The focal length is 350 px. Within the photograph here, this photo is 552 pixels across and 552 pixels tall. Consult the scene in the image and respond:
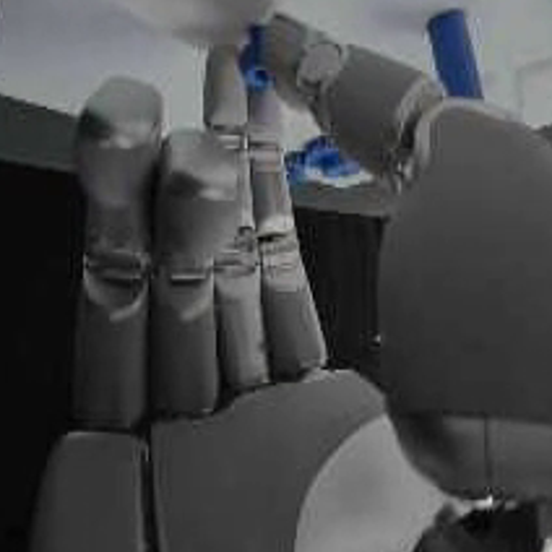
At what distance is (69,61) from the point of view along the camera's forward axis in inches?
4.94

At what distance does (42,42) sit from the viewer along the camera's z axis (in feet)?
0.36

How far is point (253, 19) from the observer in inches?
4.16

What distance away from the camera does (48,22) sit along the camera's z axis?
3.84 inches

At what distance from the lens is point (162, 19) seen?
9.9 cm

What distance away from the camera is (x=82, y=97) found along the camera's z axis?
16.0 centimetres

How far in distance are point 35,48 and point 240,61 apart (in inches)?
3.47

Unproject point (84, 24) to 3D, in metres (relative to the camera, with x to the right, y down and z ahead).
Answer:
(-0.073, -0.068, 0.103)

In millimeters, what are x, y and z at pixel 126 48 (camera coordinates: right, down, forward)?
(-63, -70, 122)

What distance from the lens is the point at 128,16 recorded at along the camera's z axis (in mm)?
103

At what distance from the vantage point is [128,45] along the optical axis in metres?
0.12

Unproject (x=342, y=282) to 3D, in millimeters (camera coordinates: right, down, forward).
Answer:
(258, 24, 1364)

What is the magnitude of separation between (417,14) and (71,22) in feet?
0.43

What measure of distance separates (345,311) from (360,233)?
32.7 cm

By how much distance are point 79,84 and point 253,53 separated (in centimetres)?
10.0

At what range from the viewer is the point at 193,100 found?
17.8 cm
